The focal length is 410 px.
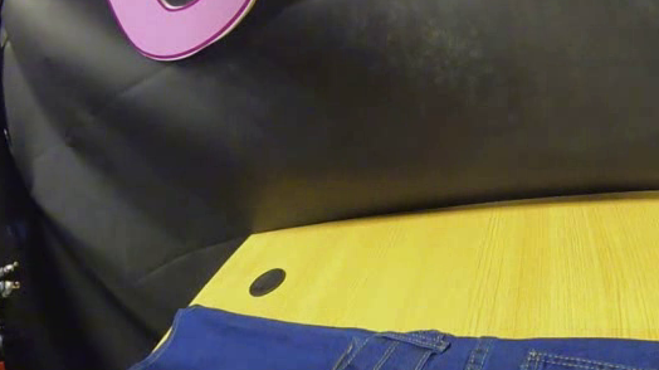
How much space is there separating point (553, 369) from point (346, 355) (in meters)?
0.183

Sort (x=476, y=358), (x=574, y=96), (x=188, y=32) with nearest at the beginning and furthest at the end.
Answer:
1. (x=476, y=358)
2. (x=574, y=96)
3. (x=188, y=32)

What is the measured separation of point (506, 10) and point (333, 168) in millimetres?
294

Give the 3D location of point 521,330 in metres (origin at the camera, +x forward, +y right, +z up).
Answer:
(0.278, 0.153, -0.131)

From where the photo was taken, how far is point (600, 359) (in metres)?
0.180

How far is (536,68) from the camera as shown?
351mm

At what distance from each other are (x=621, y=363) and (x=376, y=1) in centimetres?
41.5

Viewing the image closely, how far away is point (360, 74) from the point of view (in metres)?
0.432

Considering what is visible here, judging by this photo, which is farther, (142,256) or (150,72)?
(142,256)

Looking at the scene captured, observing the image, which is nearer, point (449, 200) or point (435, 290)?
point (435, 290)

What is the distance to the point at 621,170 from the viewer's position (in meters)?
0.360

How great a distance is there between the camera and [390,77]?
0.421 metres

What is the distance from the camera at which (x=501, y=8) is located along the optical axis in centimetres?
33.5

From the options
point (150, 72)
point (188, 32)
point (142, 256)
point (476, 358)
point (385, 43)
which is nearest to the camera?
point (476, 358)

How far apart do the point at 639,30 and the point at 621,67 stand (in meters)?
0.051

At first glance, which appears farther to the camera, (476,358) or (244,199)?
(244,199)

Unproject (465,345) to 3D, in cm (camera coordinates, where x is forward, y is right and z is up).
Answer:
(24.5, 9.2, -12.4)

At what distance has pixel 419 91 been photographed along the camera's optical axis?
0.416 metres

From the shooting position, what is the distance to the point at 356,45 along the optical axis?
1.357 ft

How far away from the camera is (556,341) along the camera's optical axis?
0.213m

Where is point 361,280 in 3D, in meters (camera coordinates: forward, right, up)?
(0.441, 0.035, -0.120)

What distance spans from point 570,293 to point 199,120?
51.9cm

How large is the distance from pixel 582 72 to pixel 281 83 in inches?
12.91
